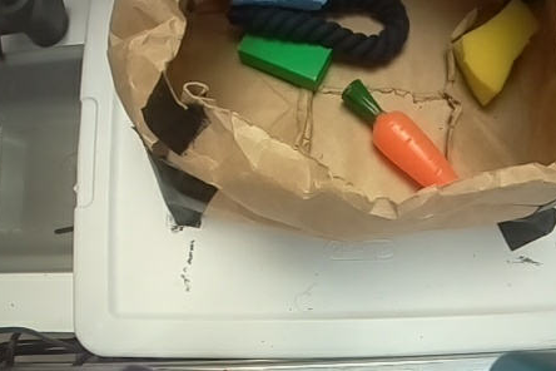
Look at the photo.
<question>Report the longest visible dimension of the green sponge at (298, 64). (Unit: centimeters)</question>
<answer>6.3 centimeters</answer>
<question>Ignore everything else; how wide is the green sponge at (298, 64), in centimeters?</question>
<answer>2.6 centimeters</answer>
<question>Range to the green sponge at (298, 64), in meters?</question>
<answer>0.283 meters</answer>
